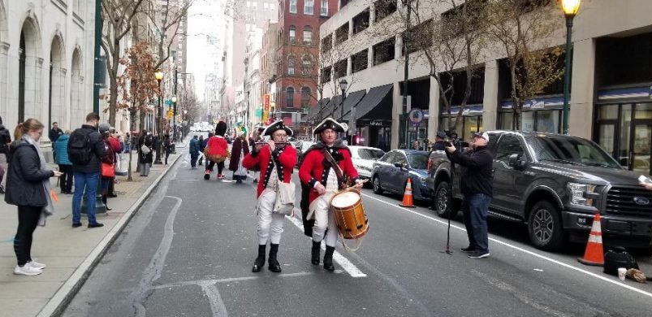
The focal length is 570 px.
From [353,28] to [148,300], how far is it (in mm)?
40727

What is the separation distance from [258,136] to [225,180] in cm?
1485

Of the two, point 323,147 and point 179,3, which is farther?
point 179,3

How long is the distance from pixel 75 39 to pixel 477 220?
26142 millimetres

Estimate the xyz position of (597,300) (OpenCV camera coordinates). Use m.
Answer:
(3.11, 1.62, 6.59)

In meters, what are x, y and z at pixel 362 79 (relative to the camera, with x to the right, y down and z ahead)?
(2.73, -5.92, 42.61)

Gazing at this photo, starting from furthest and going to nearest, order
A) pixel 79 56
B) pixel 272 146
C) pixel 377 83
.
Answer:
1. pixel 377 83
2. pixel 79 56
3. pixel 272 146

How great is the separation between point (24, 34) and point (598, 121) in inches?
860

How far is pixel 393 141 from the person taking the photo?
37.1m

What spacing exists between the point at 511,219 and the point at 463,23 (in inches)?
406

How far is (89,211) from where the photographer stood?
9855mm

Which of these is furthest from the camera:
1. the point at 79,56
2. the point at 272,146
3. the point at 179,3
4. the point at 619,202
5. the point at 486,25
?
the point at 79,56

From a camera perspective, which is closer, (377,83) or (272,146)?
(272,146)

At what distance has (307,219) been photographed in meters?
7.43

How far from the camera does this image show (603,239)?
948 centimetres

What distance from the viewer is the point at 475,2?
66.1 ft

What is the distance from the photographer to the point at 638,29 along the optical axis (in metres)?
17.6

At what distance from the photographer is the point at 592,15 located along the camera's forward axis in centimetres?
1911

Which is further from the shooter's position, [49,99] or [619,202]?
[49,99]

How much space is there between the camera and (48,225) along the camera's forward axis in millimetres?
10011

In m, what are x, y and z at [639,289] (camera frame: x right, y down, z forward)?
(3.95, 1.65, 7.24)

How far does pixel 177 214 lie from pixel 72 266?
18.0 feet

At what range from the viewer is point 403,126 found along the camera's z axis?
35654mm
